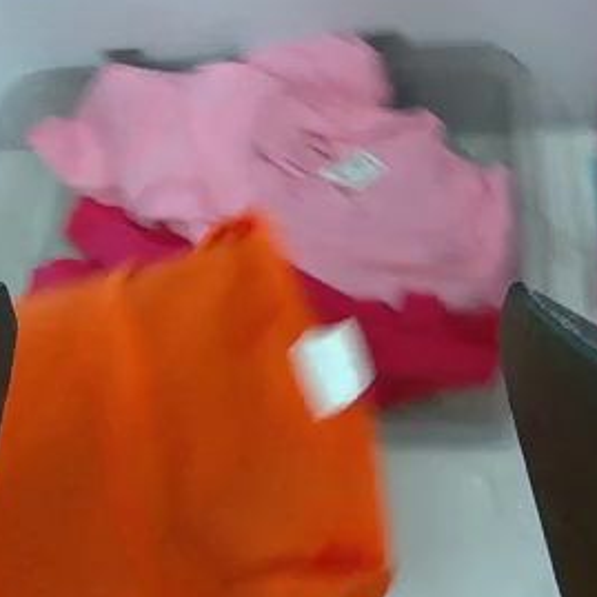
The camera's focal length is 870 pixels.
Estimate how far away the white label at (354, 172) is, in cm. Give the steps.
Actual size ~ 3.7 cm
Edges: (333, 184), (380, 160)
Size in the image = sqrt((380 - 333)**2 + (184 - 160)**2) = 53 px
Depth = focal length * actual size / size in the image = 870 * 3.7 / 53 = 60.7 cm
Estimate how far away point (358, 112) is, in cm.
62.3
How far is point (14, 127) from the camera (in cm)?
70.4
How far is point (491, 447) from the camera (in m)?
0.555
